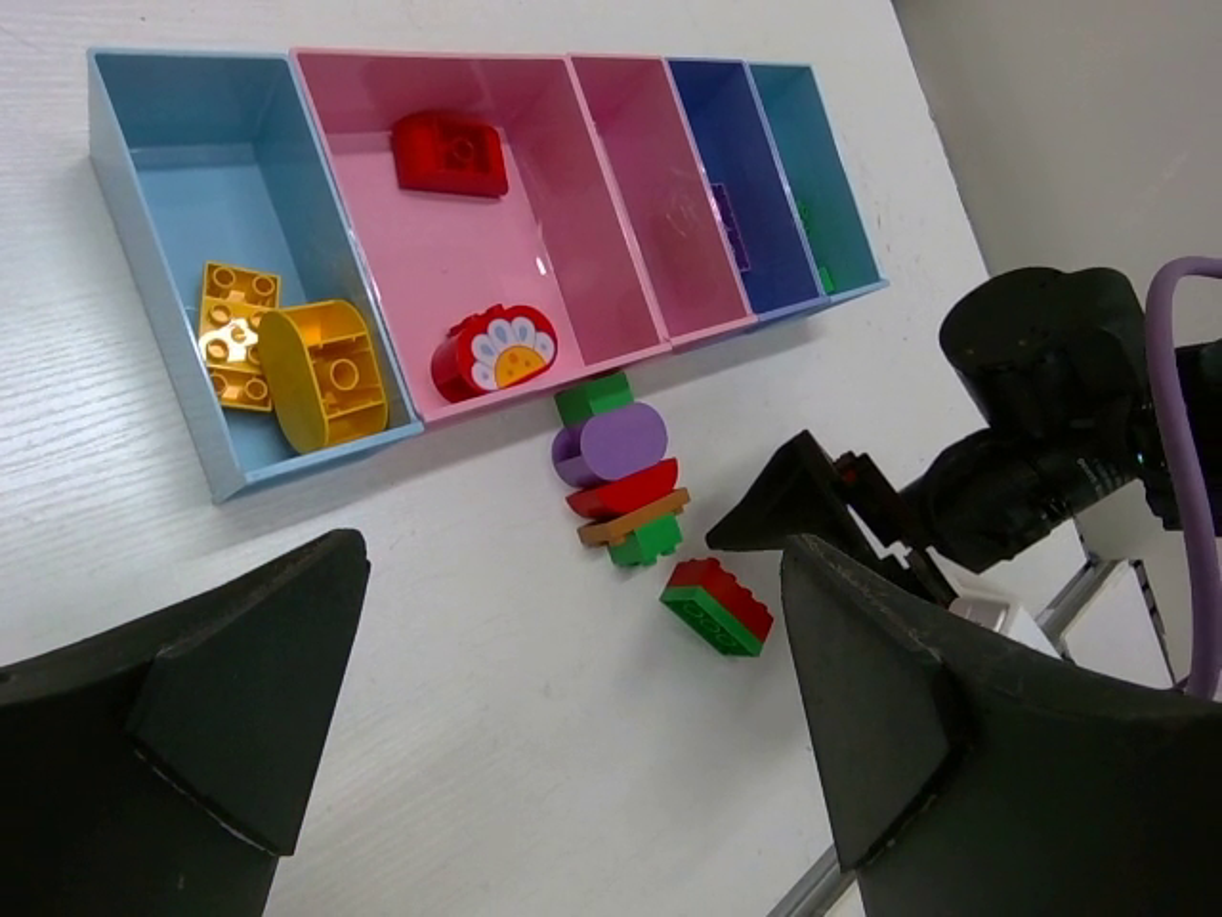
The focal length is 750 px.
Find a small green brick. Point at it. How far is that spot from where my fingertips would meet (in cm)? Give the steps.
Where the fingertips would meet: at (569, 550), depth ≈ 14.9 cm
Small green brick: at (608, 392), depth ≈ 43.0 cm
Ahead = object depth − fingertip depth = 43.0 − 14.9 = 28.1 cm
Right of the fingertips ≈ 1.2 cm
Down from the fingertips ≈ -5.8 cm
Total distance = √(ahead² + right² + down²) = √(28.1² + 1.2² + (-5.8)²) = 28.7 cm
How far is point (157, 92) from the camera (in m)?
0.30
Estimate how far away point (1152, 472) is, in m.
0.31
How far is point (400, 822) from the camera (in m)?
0.35
